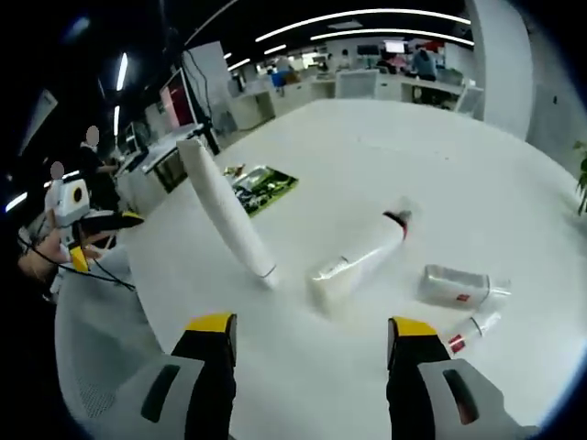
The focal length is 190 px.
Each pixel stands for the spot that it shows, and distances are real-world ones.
How much distance lies between the spot at pixel 280,87 and the spot at pixel 420,111, point to point? No need to be exact.
=> Approx. 247 cm.
camera to the spot at pixel 448,292 distance pls
No need to be exact.
=> Approx. 15 cm.
closest to cam between the spot at pixel 420,111 and the spot at pixel 265,82?
=> The spot at pixel 420,111.
Depth to the spot at pixel 189,262, please. No need to be exact.
=> Approx. 29 cm.
When you look at this photo, can you tell me which of the two, the spot at pixel 432,118 or the spot at pixel 280,87, is positioned farther away from the camera that took it?
=> The spot at pixel 280,87.
Depth of the spot at pixel 433,150 from the viewer? No need to be exact.
=> Approx. 37 cm.
In the actual world, the spot at pixel 432,118 is how far from the spot at pixel 189,262? No need to be exact.
=> Approx. 86 cm.
The spot at pixel 433,150 from the spot at pixel 448,292, distance? No need to be exact.
=> Approx. 37 cm.
